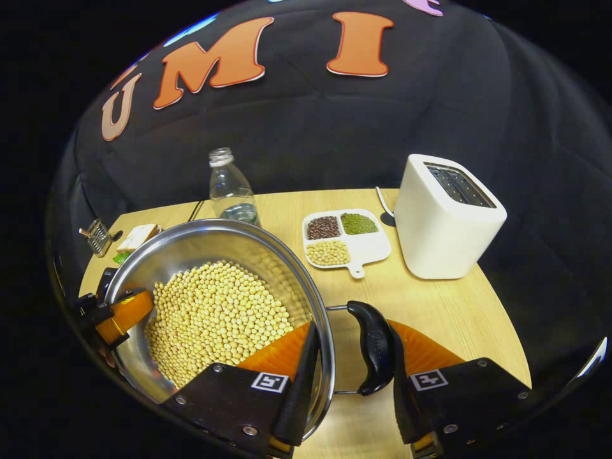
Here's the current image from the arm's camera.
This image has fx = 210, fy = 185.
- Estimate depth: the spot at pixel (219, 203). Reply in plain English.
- The depth of the spot at pixel (219, 203) is 24.2 cm.
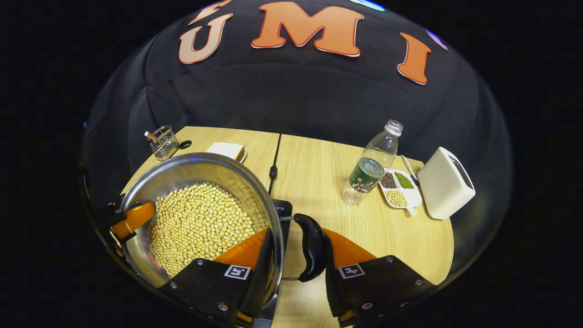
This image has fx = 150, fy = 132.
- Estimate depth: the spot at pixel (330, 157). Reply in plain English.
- The depth of the spot at pixel (330, 157) is 42.7 cm.
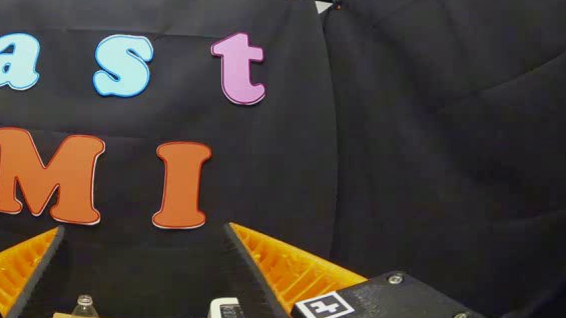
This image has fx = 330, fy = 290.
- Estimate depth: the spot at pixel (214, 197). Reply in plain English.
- The depth of the spot at pixel (214, 197) is 86.7 cm.
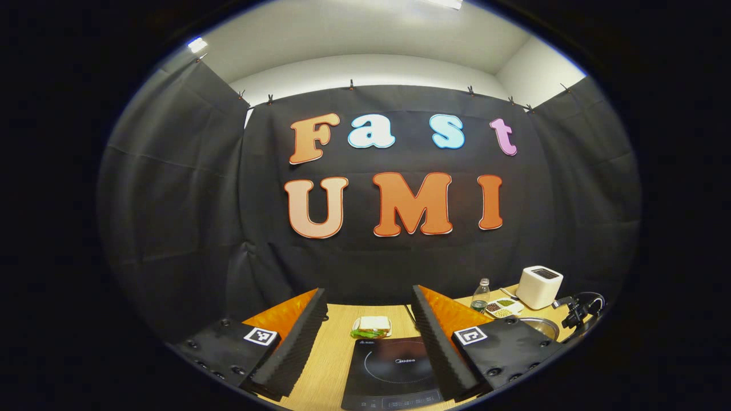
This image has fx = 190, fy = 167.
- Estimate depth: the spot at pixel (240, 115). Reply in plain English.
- The depth of the spot at pixel (240, 115) is 97.6 cm.
